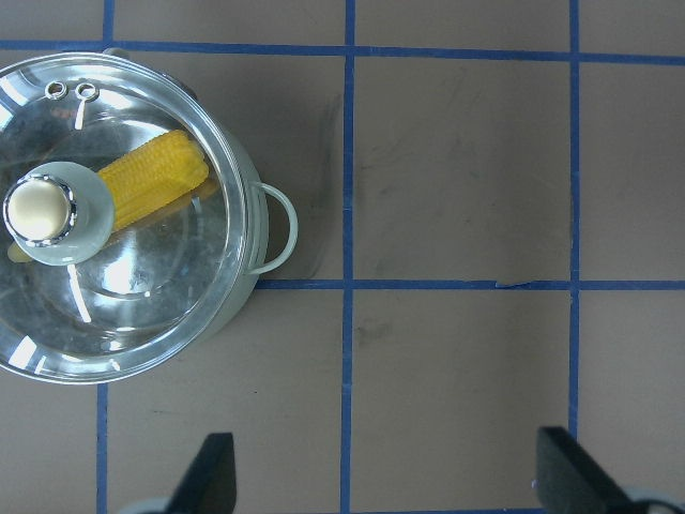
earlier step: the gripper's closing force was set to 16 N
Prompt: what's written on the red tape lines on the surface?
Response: the tape is blue, with no visible writing

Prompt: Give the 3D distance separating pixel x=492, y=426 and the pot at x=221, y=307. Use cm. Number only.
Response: 31.2

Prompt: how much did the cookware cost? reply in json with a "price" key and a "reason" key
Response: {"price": null, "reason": "can't tell the price from a photo"}

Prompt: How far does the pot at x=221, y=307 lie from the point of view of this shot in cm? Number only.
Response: 37.7

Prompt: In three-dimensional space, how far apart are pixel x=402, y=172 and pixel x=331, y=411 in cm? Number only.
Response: 25.4

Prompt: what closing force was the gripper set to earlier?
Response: the gripper's closing force was set to 16 N.

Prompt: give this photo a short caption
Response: covered pot on a taped grid

